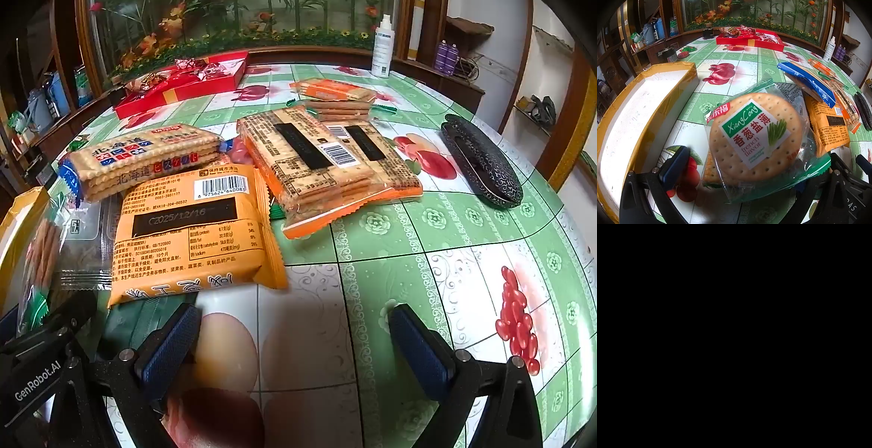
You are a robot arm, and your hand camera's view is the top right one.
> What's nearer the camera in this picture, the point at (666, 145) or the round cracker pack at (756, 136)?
The round cracker pack at (756, 136)
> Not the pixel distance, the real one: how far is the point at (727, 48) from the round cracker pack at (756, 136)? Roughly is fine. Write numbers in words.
Thirty-four centimetres
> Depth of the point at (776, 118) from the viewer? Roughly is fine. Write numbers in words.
Seven centimetres
